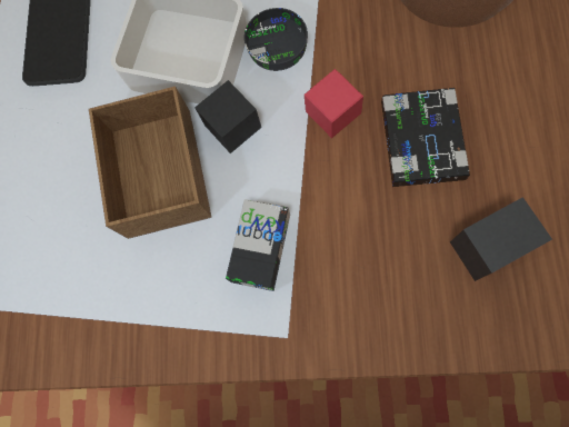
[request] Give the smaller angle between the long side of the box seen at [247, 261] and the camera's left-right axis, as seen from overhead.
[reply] Approximately 78°.
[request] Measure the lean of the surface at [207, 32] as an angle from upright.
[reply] Approximately 90°.
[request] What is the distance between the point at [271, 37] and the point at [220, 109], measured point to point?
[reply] Approximately 12.0 centimetres.
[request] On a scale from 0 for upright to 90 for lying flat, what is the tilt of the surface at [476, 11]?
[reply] Approximately 10°.
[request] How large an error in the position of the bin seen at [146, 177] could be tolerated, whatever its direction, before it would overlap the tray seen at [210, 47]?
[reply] Approximately 1.0 centimetres.
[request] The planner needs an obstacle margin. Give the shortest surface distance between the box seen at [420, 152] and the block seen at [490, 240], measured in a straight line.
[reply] Approximately 4.5 centimetres.
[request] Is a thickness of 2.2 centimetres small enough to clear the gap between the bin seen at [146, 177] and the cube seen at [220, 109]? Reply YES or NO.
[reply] NO.
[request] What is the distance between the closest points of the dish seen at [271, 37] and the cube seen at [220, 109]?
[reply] Approximately 4.4 centimetres.
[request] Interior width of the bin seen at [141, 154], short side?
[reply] Approximately 8.2 centimetres.
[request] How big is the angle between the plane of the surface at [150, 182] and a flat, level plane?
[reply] Approximately 0°.
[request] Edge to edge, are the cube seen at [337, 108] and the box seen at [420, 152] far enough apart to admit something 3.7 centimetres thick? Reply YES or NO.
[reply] NO.
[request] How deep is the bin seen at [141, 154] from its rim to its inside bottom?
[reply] Approximately 5.2 centimetres.
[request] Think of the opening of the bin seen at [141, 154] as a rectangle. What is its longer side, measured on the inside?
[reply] Approximately 11.6 centimetres.
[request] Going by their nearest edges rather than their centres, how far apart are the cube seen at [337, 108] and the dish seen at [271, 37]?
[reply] Approximately 4.8 centimetres.
